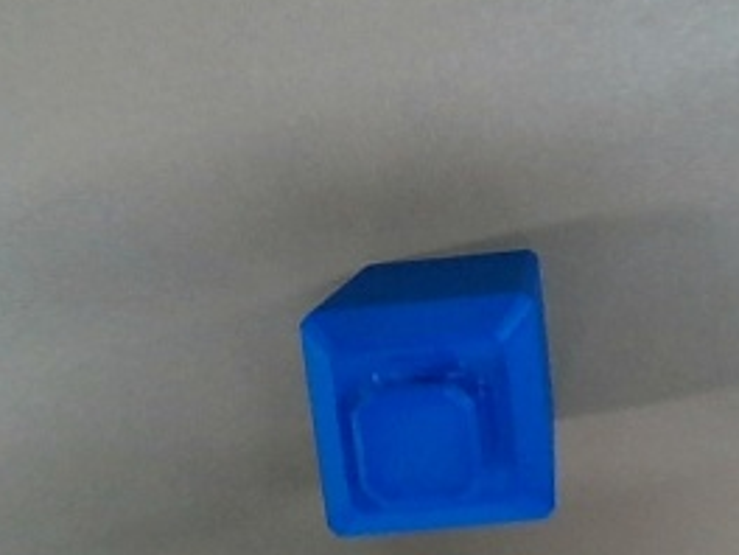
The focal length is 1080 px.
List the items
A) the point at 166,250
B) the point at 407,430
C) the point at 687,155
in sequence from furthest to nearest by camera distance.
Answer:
the point at 166,250 > the point at 687,155 > the point at 407,430

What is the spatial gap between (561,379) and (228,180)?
98 mm

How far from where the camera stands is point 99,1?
0.28 metres

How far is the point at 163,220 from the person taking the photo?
28.6 cm

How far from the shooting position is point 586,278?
0.879 ft

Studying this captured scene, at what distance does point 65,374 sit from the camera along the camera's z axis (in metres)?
0.30

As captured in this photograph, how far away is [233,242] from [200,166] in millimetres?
21

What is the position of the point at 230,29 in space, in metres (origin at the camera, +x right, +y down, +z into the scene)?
(-0.033, -0.061, 0.276)

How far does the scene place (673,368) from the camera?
267mm

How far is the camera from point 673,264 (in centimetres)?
26.3

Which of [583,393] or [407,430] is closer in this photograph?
[407,430]

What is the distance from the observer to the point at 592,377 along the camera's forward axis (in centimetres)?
27.1

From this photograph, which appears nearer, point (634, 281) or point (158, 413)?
point (634, 281)

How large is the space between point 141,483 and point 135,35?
0.378 feet

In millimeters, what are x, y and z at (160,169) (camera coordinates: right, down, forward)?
(-51, -27, 284)

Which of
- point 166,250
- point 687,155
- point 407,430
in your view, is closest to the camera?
point 407,430

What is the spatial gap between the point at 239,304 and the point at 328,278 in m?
0.02

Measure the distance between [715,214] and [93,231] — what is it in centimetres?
15.7

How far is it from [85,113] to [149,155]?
19 millimetres

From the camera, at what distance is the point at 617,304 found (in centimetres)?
26.7

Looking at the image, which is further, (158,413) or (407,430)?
(158,413)

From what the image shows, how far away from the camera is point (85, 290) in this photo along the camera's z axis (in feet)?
0.96

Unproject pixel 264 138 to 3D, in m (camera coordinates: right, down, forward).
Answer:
(-0.025, -0.034, 0.278)
